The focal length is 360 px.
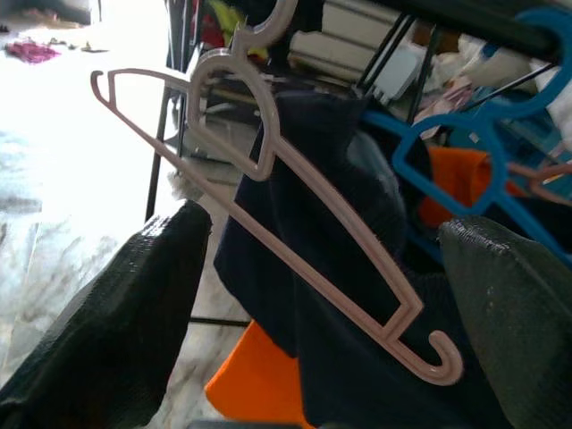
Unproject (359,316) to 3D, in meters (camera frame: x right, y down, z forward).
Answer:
(0.046, 0.070, 0.235)

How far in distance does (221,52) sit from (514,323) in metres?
0.205

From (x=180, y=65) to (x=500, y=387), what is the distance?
0.865 m

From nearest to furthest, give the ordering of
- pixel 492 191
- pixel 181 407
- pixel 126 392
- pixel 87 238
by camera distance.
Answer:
pixel 126 392 < pixel 492 191 < pixel 181 407 < pixel 87 238

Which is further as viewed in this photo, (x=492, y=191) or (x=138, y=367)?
(x=492, y=191)

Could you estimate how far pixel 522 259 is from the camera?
70 millimetres

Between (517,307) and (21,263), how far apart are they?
1116 mm

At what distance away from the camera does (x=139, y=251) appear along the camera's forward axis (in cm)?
7.1

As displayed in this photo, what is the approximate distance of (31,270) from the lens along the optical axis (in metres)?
0.904

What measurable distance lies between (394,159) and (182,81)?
163mm

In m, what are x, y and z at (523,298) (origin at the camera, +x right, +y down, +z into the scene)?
(0.044, 0.017, 0.068)

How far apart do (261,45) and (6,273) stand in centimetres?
99.1

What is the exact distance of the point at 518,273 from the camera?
6.9 cm

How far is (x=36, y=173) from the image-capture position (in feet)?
3.786

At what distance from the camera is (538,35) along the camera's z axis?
22.7 centimetres

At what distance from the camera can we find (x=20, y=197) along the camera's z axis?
106.0 cm

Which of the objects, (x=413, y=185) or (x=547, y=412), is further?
(x=413, y=185)

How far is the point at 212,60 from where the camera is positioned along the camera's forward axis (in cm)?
21.5

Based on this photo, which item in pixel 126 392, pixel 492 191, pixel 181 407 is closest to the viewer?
pixel 126 392

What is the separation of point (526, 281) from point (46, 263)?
1.102m

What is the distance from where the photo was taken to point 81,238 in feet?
3.343

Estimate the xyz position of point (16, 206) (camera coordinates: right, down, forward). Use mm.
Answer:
(-790, -11, 1035)

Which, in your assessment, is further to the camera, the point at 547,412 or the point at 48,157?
the point at 48,157
